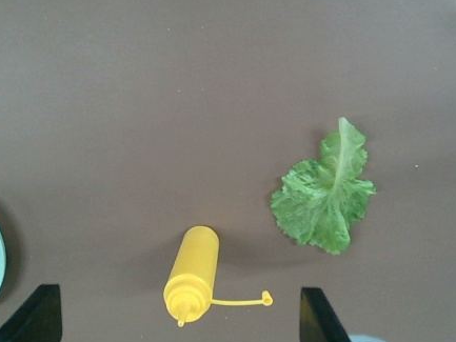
Question: If the leaf should be pushed toward the yellow squeeze bottle at (189, 290), do the fingers go on its left or right side in the camera image?
Answer: Right.

Question: Would a hand coming straight in from the right edge of the frame pass the leaf's horizontal position before reaching the yellow squeeze bottle at (189, 290)'s?
Answer: Yes.

Question: If a waterline drawn on the image rose steadily from its bottom edge, which of the leaf or the yellow squeeze bottle at (189, 290) would it reach last?
Answer: The leaf.

